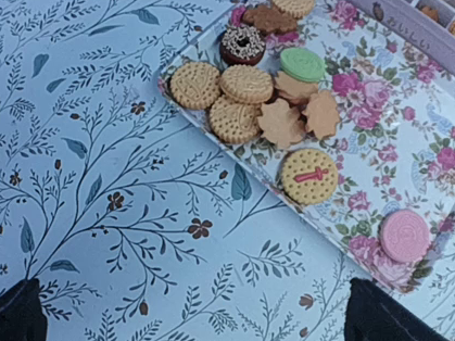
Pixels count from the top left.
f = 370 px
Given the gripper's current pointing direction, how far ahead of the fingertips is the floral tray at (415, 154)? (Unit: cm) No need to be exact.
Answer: 19
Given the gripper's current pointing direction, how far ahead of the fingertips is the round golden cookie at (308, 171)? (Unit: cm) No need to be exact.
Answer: 18
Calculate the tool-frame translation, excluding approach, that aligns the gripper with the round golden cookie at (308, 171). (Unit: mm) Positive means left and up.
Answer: [-94, -79]
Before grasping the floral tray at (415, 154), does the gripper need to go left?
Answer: no
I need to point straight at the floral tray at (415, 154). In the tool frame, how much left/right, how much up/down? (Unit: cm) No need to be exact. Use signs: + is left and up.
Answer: [-20, -7]
